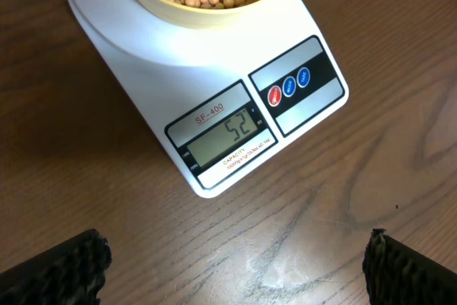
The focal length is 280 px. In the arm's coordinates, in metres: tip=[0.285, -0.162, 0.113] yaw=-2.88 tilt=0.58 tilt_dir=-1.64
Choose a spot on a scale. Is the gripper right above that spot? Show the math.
Scale: at (232, 87)
Spot straight below the gripper: (204, 210)
Offset right in the image ≈ 0.014 m
Offset up in the image ≈ 0.088 m
Image right, in the arm's axes = (cos(yaw), sin(yaw)) = (cos(-2.88), sin(-2.88)) = (-0.966, -0.259)
Image up, in the arm's axes = (-sin(yaw), cos(yaw)) = (0.259, -0.966)
Move = offset right · image right + offset up · image up = 0.014 · (-0.966, -0.259) + 0.088 · (0.259, -0.966) = (0.009, -0.089) m
Goal = tip + move = (0.285, -0.162) + (0.009, -0.089) = (0.294, -0.251) m
Distance to move = √(0.009² + (-0.089)²) = 0.089 m
Lined up (within 0.02 m)? 0.089 ≥ 0.02, so no
